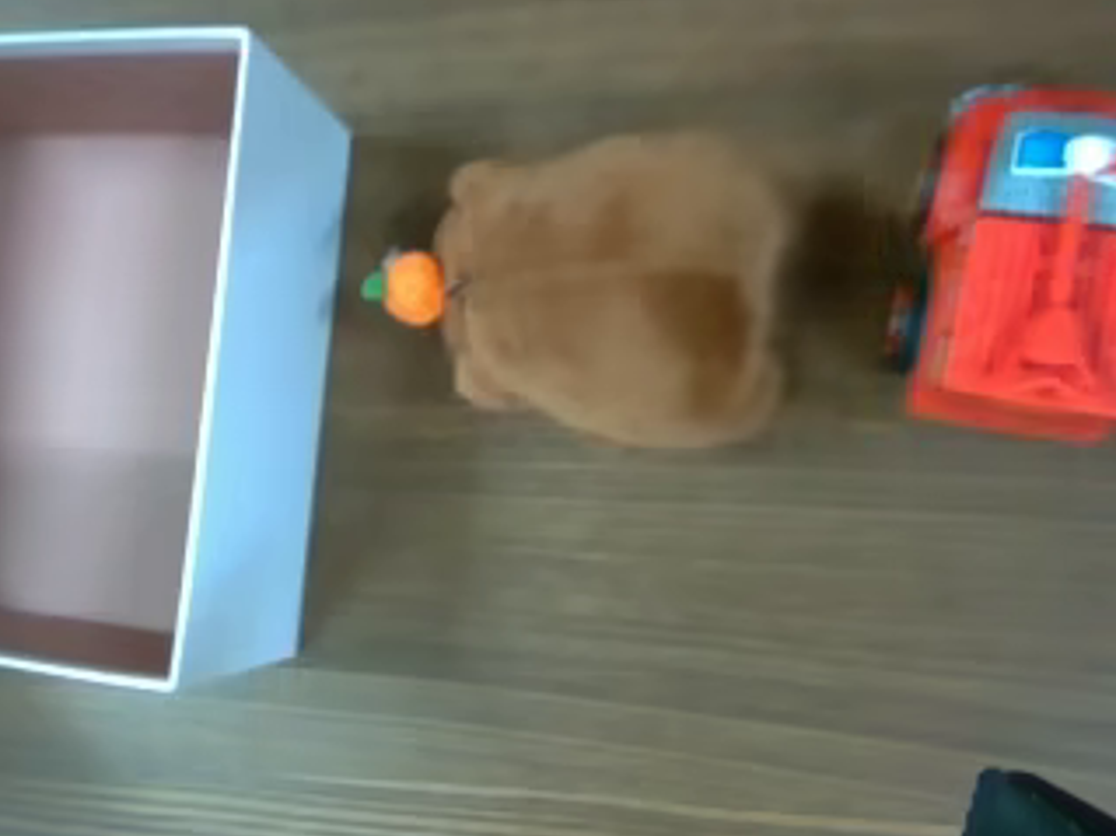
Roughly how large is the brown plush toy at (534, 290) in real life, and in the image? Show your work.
Actual span ≈ 11.8 cm
Opposite edges: (379, 290), (774, 290)
Span in the image = 774 - 379 = 395 px
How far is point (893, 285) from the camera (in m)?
0.361
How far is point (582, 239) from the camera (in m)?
0.315
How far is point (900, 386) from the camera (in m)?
0.356
